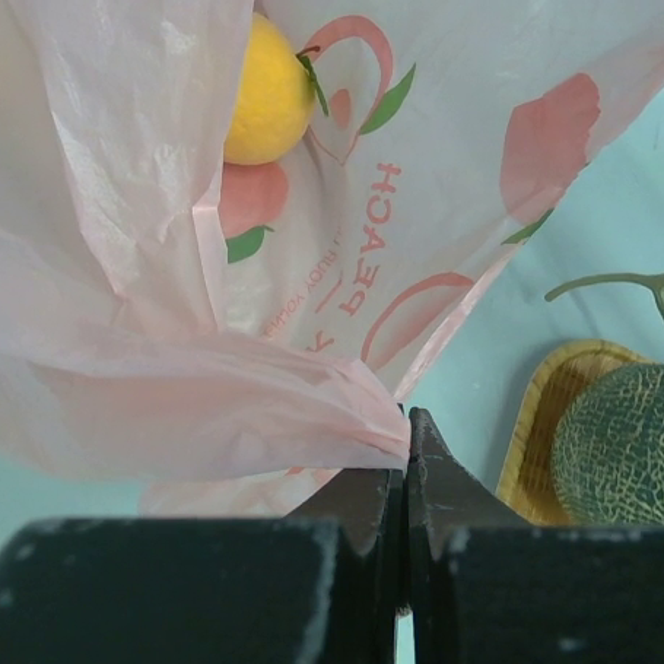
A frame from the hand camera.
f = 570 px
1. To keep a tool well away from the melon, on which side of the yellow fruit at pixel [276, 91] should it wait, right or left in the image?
left
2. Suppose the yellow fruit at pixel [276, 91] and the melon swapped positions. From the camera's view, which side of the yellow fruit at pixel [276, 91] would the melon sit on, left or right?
left
